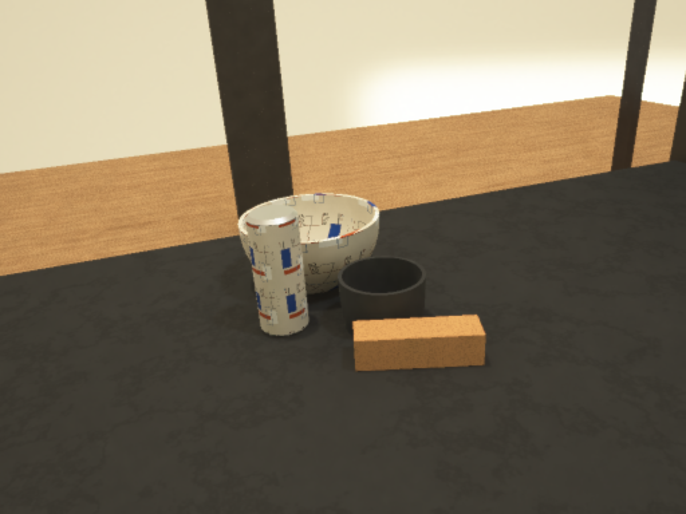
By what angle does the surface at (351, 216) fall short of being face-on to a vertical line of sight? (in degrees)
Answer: 79
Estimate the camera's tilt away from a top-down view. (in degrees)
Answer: 66
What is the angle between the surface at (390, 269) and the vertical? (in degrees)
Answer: 2
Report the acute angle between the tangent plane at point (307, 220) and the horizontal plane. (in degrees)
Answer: 73
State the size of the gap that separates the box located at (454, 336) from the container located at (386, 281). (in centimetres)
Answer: 0.7
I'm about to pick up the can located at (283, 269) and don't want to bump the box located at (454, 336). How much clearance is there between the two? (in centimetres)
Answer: 6.8
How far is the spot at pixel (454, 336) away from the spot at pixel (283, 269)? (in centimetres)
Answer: 18.0
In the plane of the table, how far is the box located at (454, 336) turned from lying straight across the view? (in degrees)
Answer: 0
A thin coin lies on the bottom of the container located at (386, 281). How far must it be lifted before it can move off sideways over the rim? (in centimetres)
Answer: 5.4
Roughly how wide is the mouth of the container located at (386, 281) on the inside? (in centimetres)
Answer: 8.4
